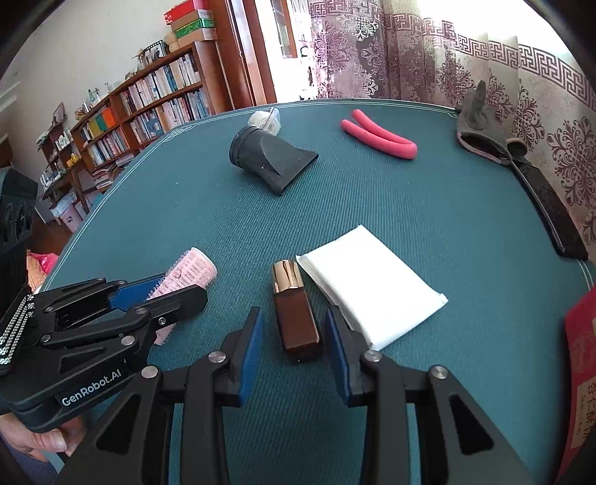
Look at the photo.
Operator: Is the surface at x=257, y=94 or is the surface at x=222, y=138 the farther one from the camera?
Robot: The surface at x=257, y=94.
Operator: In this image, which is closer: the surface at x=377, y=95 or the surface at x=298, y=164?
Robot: The surface at x=298, y=164.
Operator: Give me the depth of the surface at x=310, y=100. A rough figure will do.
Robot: 0.41 m.
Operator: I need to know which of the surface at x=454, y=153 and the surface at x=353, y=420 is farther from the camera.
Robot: The surface at x=454, y=153.
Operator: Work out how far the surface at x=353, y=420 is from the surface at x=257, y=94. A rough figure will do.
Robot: 1.64 m.
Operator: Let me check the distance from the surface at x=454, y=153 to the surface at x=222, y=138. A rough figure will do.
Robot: 0.35 m.
